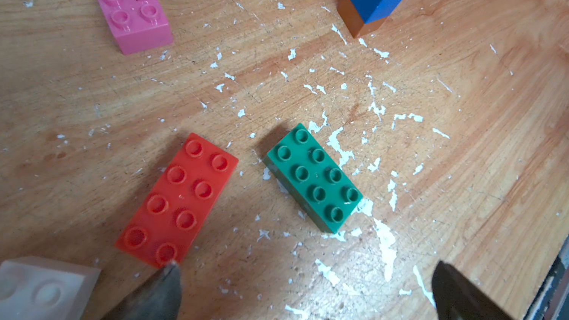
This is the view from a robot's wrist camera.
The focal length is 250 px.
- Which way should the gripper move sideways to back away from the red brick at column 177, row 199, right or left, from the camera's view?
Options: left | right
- right
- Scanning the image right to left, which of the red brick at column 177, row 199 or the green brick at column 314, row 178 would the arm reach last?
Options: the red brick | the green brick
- the red brick
